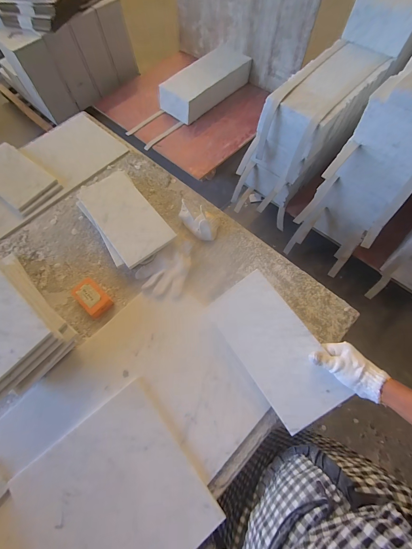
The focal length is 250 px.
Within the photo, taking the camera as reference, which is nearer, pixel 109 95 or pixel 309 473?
pixel 309 473

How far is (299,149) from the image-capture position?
117.8cm

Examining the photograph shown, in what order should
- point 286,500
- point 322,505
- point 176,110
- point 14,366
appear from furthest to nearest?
point 176,110 → point 14,366 → point 286,500 → point 322,505

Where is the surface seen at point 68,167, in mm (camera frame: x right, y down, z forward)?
(-446, -345, 813)

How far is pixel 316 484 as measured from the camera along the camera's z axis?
1.253 ft

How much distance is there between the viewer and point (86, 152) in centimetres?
85.1

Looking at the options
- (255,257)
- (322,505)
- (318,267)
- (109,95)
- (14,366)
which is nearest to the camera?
(322,505)

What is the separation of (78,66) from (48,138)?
142.6 cm

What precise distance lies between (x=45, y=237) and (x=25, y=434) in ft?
1.65

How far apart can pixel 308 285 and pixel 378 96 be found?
79.6 cm

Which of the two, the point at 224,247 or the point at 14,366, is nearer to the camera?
the point at 14,366

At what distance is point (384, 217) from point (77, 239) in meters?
1.25

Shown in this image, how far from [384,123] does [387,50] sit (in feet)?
2.17

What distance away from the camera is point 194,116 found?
5.943 ft

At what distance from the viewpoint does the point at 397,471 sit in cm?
108.8

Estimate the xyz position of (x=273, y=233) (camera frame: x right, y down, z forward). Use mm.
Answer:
(412, -245, 1524)

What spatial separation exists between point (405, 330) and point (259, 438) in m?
1.34

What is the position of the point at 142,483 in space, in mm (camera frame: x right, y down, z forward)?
(-122, 404, 463)

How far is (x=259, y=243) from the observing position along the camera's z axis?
0.70 metres

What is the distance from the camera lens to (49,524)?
433 mm

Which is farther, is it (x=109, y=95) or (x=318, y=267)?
(x=109, y=95)

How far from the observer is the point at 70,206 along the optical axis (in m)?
0.76

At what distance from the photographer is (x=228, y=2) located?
178.6 centimetres
